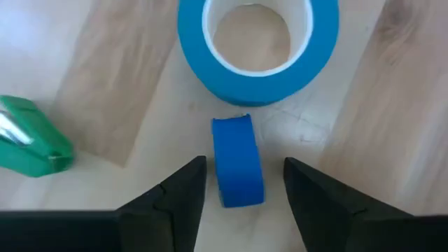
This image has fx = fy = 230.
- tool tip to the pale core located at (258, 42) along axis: 1.7 cm
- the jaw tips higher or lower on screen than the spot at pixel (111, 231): higher
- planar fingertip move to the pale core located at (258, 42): 0.5 cm right and 5.5 cm up
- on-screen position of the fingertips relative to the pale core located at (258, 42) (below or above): below
